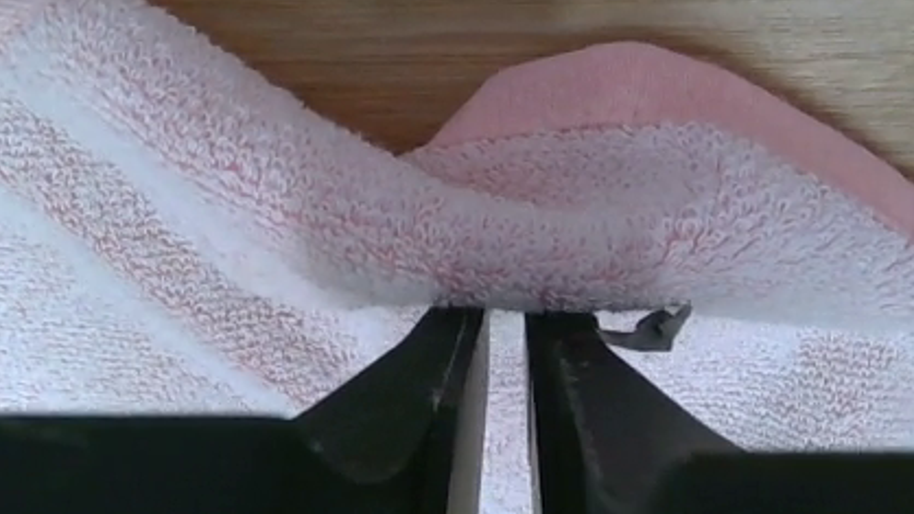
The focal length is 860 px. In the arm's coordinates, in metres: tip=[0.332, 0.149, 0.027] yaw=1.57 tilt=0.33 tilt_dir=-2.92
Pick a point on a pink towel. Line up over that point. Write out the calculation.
Pink towel: pixel (90, 219)
Spot straight below the gripper: (509, 251)
Gap right in the picture ≈ -0.076 m
Gap up in the picture ≈ 0.008 m
Picture right, in the arm's axes = (cos(yaw), sin(yaw)) = (cos(1.57), sin(1.57)) = (0.001, 1.000)
Picture up, in the arm's axes = (-sin(yaw), cos(yaw)) = (-1.000, 0.001)
Move = gap right · picture right + gap up · picture up = -0.076 · (0.001, 1.000) + 0.008 · (-1.000, 0.001) = (-0.008, -0.076) m
Goal = tip + move = (0.332, 0.149) + (-0.008, -0.076) = (0.324, 0.073) m
Length of the move = √((-0.008)² + (-0.076)²) = 0.076 m
Lined up to begin with (within 0.02 m)? 0.076 ≥ 0.02, so no
